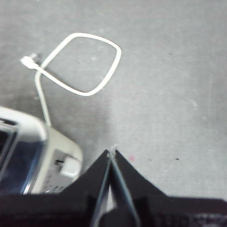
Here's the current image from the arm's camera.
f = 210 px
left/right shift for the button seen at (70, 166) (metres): left by 0.06
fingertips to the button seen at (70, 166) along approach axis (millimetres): 139
